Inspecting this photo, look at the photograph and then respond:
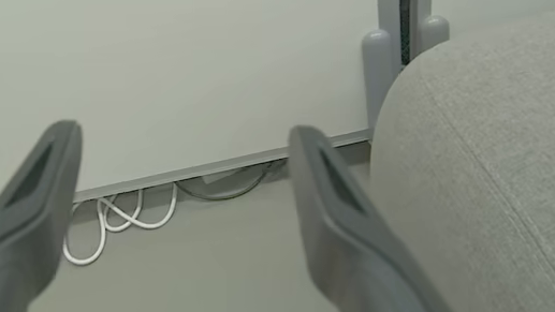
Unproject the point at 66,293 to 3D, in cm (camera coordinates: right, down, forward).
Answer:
(-30.9, 20.2, 74.4)

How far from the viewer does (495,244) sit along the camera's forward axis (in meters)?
0.32

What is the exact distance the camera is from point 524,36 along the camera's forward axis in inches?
17.48

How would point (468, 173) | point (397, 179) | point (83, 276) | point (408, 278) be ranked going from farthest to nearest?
1. point (83, 276)
2. point (397, 179)
3. point (468, 173)
4. point (408, 278)

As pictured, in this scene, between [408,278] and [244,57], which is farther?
[244,57]

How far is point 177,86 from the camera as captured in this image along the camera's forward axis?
2.388 feet

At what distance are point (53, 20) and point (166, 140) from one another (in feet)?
0.80

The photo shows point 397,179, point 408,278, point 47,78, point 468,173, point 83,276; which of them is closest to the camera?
point 408,278

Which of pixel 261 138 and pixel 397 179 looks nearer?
pixel 397 179

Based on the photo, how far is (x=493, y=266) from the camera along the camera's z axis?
32.1cm

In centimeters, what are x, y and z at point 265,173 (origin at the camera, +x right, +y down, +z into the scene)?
(-2.3, 2.8, 90.5)

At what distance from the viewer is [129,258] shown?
0.79 metres

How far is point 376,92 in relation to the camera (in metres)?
0.80

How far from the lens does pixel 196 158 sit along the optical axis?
808 mm

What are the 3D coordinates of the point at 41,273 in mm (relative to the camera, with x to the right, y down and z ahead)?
(-37, 19, 80)

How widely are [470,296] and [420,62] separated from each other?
8.80 inches

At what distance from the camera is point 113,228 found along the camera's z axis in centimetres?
84.0

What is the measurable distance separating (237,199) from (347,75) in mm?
267

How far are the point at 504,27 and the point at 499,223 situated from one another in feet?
0.73

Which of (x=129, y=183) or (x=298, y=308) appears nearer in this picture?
(x=298, y=308)

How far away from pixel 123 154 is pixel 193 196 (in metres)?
0.16

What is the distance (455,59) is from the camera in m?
0.45

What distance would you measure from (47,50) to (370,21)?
0.44m
